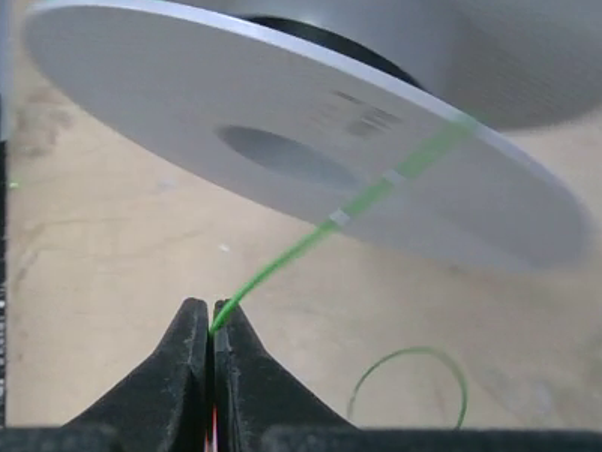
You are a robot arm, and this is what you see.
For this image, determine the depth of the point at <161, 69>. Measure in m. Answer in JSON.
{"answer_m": 0.176}
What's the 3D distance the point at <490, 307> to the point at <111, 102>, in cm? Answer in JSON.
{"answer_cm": 23.4}
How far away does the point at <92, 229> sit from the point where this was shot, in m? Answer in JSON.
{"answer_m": 0.518}
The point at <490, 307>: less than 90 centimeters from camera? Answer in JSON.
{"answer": true}
